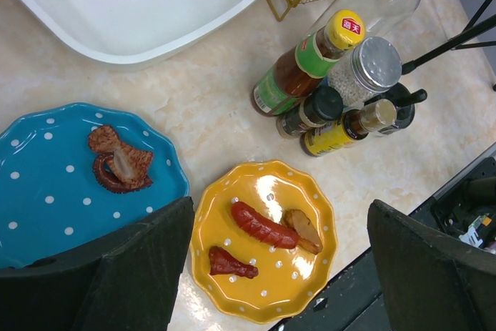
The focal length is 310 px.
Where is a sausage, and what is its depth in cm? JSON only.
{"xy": [273, 234], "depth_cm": 36.9}
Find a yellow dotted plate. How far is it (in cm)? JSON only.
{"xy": [264, 299], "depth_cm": 38.3}
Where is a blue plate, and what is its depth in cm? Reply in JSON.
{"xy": [43, 209], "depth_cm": 30.6}
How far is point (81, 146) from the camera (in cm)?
32.7
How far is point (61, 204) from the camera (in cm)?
31.3
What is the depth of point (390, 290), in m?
0.118
